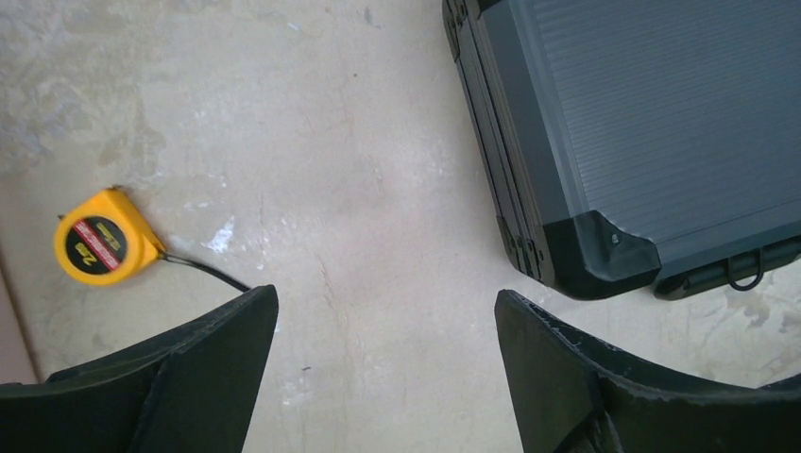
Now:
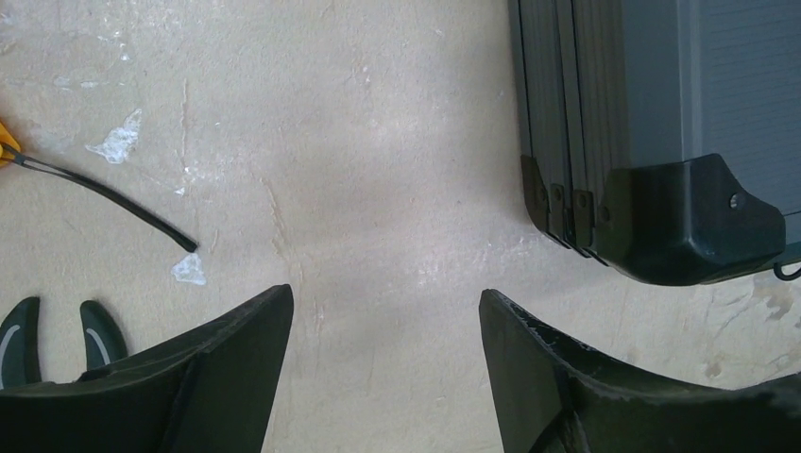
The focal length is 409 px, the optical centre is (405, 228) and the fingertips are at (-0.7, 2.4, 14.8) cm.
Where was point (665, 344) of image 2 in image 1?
[654, 356]
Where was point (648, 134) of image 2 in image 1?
[546, 203]
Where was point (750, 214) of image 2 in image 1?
[628, 246]
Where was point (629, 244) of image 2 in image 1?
[554, 275]
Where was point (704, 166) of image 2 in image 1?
[587, 219]
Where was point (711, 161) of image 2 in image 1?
[592, 215]
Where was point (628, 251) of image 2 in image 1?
[555, 279]
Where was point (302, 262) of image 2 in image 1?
[346, 310]
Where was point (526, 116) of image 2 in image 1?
[493, 189]
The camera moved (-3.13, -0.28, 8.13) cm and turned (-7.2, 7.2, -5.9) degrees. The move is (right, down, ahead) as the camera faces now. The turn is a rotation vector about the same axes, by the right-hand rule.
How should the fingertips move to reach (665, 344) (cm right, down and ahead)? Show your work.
Match in image 1: (654, 356)
Lens distortion: small
With the camera's turn undone = (654, 356) rotated by (7.2, -7.2, 5.9) degrees = (571, 315)
Disparity in x = 571 - 665 = -94 px
Pixels from centre = 571 - 405 = 166 px
Depth = (focal length * move right - pixels from centre * move ahead) / disparity = (409 * (-3.13) - 166 * 8.13) / (-94) = (-1280.17 - 1349.58) / (-94) = -2629.75 / (-94) = 28.0 cm
Right of the camera ~ 18.0 cm
Down from the camera ~ 8.1 cm
Offset = (right, down, depth) - fingertips = (18.0, 8.1, 28.0) - (-0.7, 2.4, 14.8) = (18.7, 5.7, 13.2) cm
Between the fingers? no
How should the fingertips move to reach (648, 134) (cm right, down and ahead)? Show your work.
Match in image 1: (546, 203)
Lens distortion: small
With the camera's turn undone = (546, 203) rotated by (7.2, -7.2, 5.9) degrees = (496, 164)
Disparity in x = 496 - 648 = -152 px
Pixels from centre = 496 - 405 = 91 px
Depth = (focal length * move right - pixels from centre * move ahead) / disparity = (409 * (-3.13) - 91 * 8.13) / (-152) = (-1280.17 - 739.83) / (-152) = -2020 / (-152) = 13.3 cm
Right of the camera = (x - centre x) * depth / focal length = (648 - 405) * 13.3 / 409 = 7.9 cm
Down from the camera = (y - centre y) * depth / focal length = (134 - 228) * 13.3 / 409 = -3.1 cm
Offset = (right, down, depth) - fingertips = (7.9, -3.1, 13.3) - (-0.7, 2.4, 14.8) = (8.6, -5.5, -1.5) cm
Between the fingers? no
